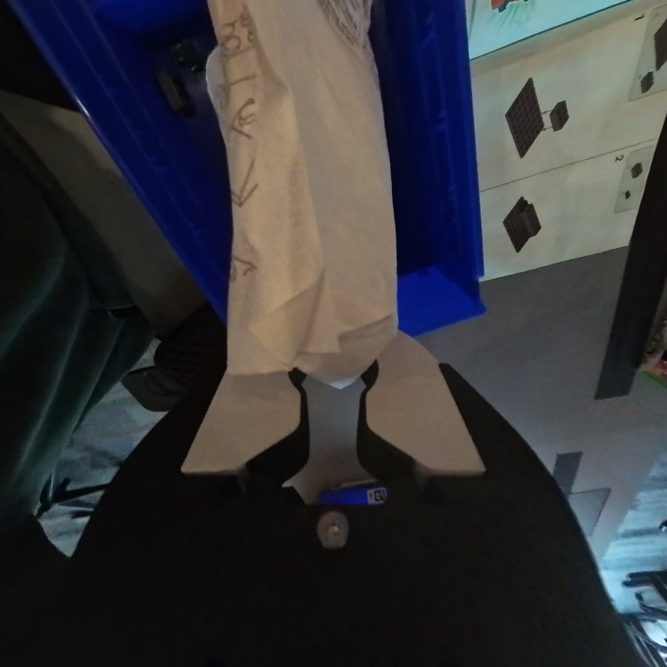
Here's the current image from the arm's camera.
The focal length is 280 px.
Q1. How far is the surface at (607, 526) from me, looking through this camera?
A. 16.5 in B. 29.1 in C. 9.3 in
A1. B. 29.1 in

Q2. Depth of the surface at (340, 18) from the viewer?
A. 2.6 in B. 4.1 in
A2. A. 2.6 in

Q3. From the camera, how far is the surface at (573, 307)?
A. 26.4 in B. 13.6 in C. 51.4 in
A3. B. 13.6 in

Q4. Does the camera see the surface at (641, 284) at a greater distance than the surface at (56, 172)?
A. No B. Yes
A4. B. Yes

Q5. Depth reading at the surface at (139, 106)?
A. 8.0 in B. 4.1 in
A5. A. 8.0 in

